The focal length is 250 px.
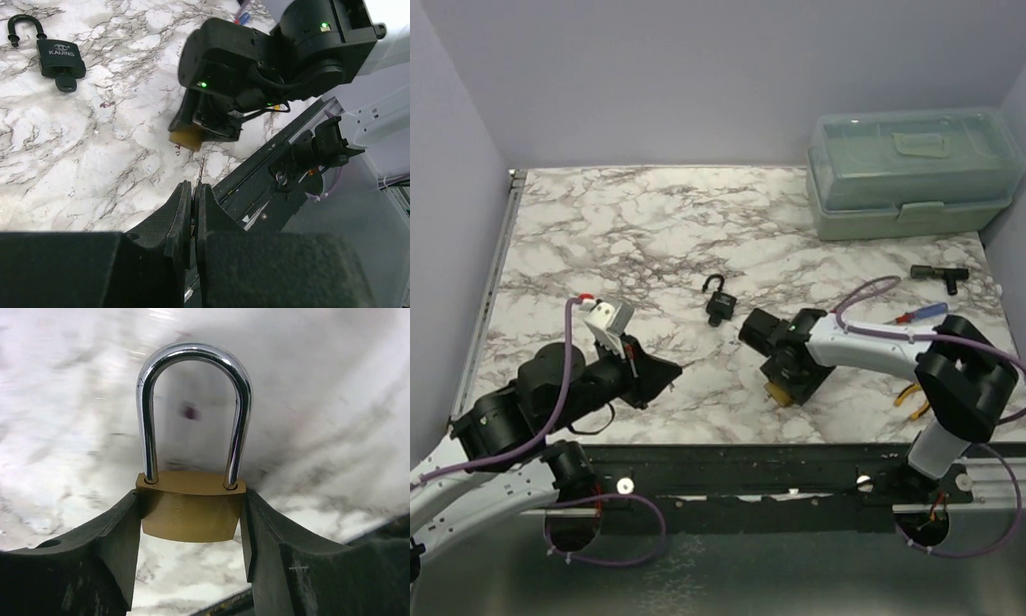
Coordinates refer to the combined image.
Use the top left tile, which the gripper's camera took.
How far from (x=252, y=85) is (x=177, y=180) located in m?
0.21

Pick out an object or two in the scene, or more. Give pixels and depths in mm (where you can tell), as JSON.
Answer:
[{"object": "thin metal key", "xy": [201, 168]}, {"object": "brass padlock", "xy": [186, 136], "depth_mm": 427}]

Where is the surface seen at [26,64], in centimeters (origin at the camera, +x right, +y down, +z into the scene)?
(-25.4, -13.0, 34.7)

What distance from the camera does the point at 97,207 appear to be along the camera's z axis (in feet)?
1.12

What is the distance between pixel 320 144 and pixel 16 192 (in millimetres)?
496

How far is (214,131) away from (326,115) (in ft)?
1.62

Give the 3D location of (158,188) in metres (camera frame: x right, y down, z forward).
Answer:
(-0.076, 0.050, 0.394)

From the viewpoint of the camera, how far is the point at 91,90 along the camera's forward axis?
38.5 cm

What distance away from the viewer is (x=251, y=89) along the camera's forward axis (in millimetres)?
265

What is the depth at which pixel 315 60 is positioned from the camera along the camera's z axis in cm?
21.7

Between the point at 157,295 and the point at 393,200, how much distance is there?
91.8 cm

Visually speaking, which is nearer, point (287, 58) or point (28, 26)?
point (287, 58)

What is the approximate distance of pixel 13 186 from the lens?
299 millimetres

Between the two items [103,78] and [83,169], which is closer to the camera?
[83,169]

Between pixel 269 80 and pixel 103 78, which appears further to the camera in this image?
pixel 103 78

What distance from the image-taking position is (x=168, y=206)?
0.10 metres

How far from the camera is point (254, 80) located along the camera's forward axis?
24.5 centimetres

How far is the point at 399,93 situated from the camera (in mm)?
374
